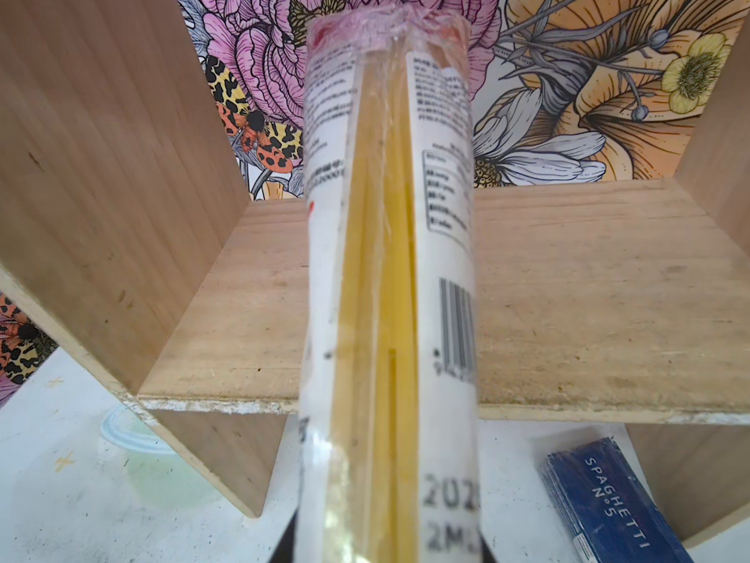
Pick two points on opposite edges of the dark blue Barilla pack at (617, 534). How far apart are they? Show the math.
Actual size: about 7.6 cm
Edges: (582, 558), (657, 509)
Size in pixels = sqrt((657 - 582)^2 + (558 - 509)^2) = 90 px
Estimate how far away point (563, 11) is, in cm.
35.0
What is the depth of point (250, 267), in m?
0.278
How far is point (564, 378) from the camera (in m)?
0.187
